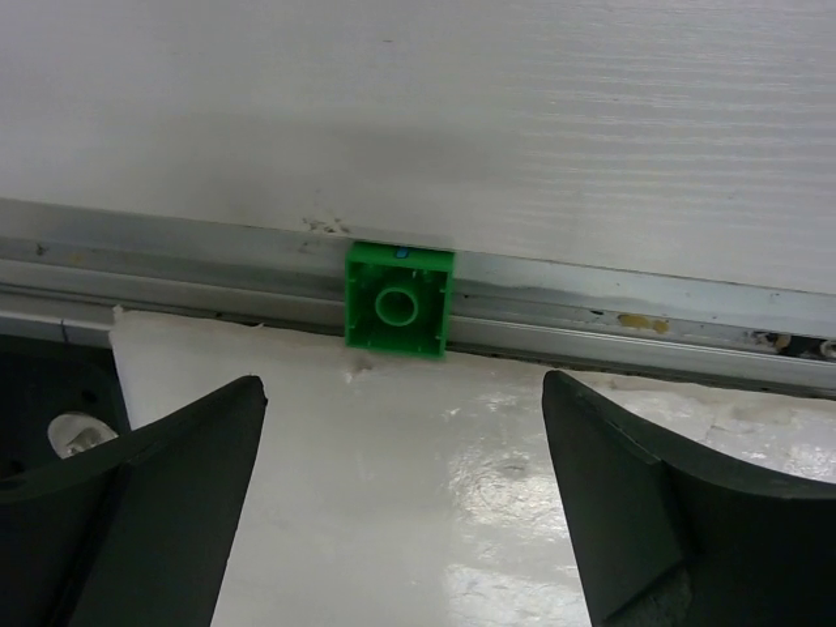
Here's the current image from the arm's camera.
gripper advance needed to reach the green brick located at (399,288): 1 inch
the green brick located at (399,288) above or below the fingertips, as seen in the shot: above
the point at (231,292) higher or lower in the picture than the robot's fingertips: higher
